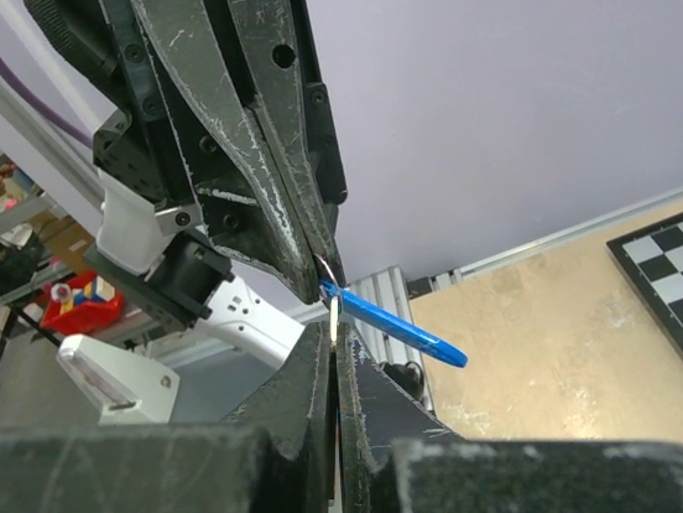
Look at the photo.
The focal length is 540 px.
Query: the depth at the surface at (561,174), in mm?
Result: 778 mm
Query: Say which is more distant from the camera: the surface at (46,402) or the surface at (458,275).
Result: the surface at (46,402)
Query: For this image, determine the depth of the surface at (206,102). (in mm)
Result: 168 mm
